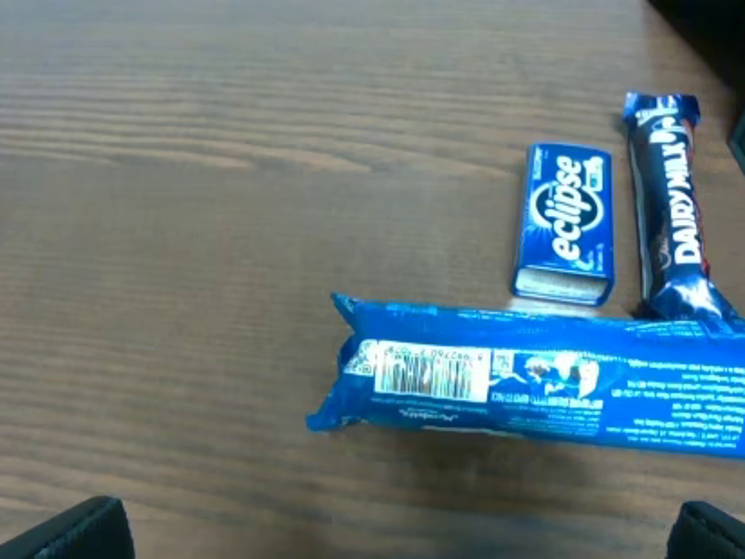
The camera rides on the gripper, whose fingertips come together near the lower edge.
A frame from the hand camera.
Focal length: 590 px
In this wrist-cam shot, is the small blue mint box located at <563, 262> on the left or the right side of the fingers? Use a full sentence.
Relative to my fingers, the small blue mint box is on my right.
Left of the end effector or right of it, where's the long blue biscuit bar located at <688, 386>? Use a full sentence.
To grasp the long blue biscuit bar located at <688, 386>, the jaws have to slide right.
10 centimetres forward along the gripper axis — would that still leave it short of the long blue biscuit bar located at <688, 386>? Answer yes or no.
no
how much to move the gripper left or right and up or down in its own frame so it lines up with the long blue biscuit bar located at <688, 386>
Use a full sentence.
In the end effector's frame, pointing the fingers straight at the long blue biscuit bar located at <688, 386> calls for a shift of 9.4 centimetres to the right and 2.6 centimetres down.
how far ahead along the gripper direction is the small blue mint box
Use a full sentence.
The axial distance from the jaws to the small blue mint box is 15.1 centimetres.
